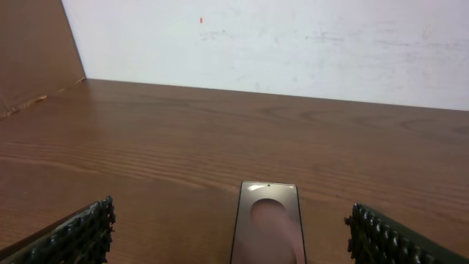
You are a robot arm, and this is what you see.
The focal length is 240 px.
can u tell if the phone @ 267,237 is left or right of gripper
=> Right
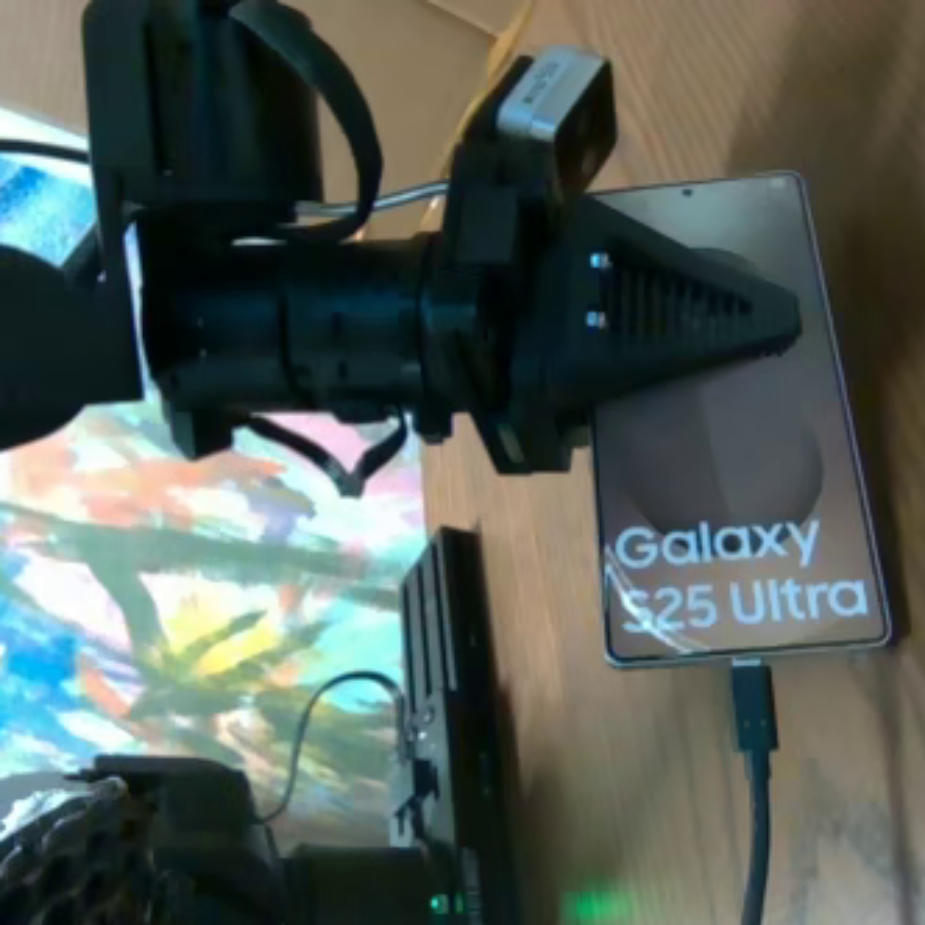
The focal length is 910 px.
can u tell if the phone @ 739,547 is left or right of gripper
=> Right
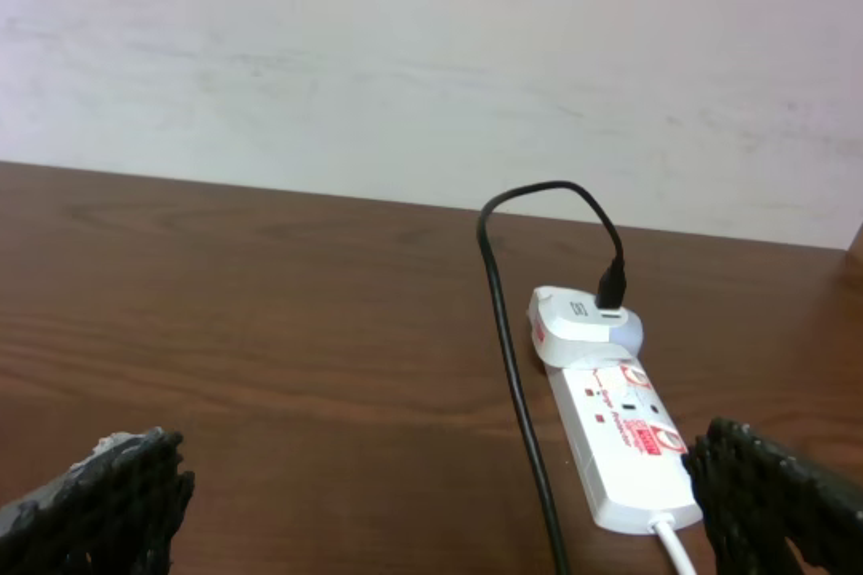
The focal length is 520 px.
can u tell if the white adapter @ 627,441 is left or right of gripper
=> Right
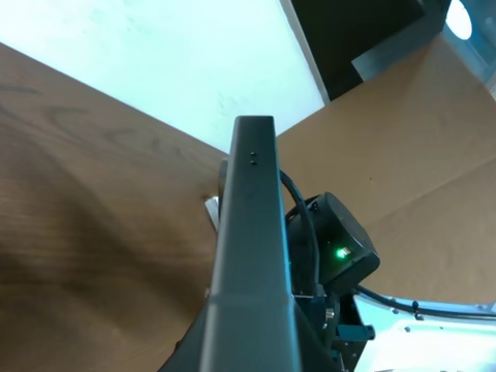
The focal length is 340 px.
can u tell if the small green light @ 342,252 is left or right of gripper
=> Right
